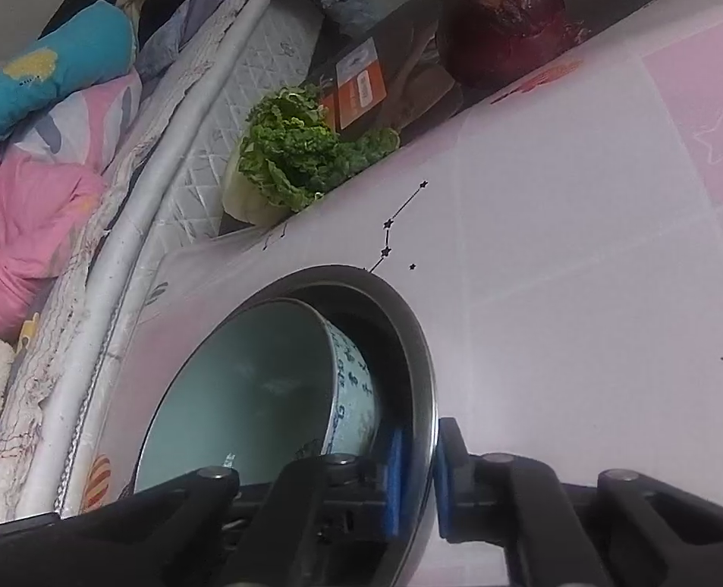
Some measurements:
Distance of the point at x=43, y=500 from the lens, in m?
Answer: 0.457 meters
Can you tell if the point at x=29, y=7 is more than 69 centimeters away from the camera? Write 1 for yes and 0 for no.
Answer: 1
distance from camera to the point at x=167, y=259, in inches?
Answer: 23.2 inches
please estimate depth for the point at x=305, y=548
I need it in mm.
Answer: 70 millimeters
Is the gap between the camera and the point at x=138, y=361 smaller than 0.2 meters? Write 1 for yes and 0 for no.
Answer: 0
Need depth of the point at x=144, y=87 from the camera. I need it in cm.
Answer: 119.8 centimeters
